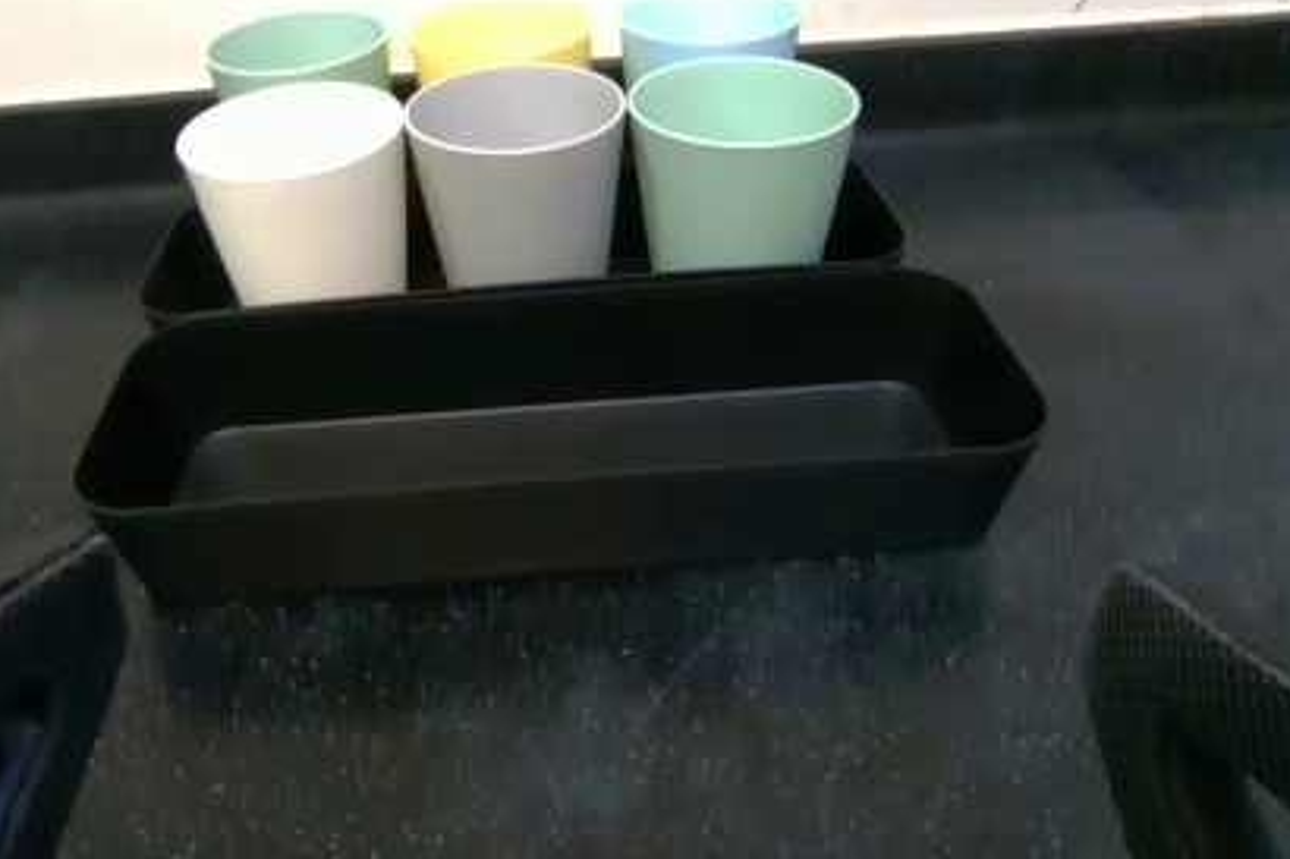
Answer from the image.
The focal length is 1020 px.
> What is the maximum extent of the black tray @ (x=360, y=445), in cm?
It's about 26.4 cm long.
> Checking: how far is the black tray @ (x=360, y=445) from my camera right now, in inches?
Roughly 13.1 in.
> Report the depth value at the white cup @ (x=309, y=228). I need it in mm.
It's roughly 324 mm from the lens.
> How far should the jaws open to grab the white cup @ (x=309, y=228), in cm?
6.6 cm
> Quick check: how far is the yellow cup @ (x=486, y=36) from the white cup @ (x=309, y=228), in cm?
Around 14.4 cm.
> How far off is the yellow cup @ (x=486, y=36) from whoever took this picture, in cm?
Approximately 42.7 cm.
